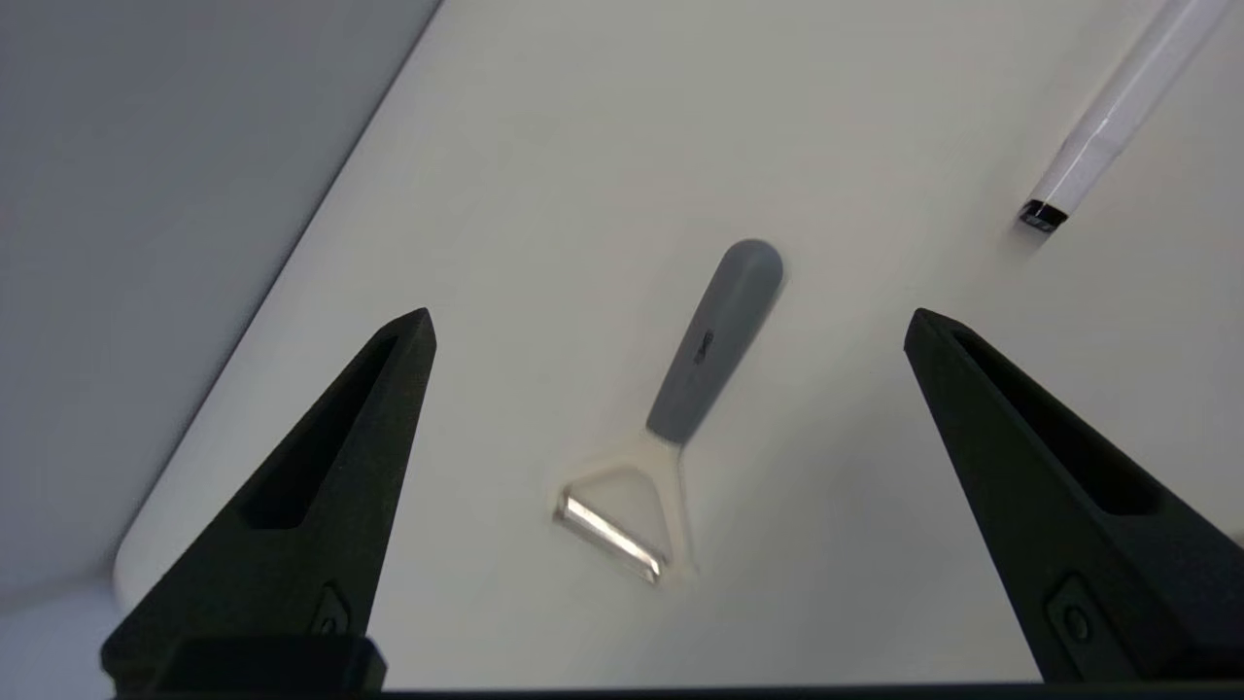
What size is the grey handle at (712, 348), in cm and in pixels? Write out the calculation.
True size: about 8.5 cm
Endpoints: (667, 439), (766, 242)
Size in pixels = sqrt((766 - 667)^2 + (439 - 242)^2) = 220 px
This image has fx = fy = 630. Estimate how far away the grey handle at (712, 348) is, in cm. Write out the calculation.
Depth = focal length * true size / size in pixels = 630 * 8.5 / 220 = 24.3 cm
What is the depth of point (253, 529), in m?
0.072
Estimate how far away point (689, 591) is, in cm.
26.5
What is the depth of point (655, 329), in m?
0.268
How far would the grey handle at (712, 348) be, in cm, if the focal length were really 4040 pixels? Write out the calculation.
Depth = focal length * true size / size in pixels = 4040 * 8.5 / 220 = 156.1 cm
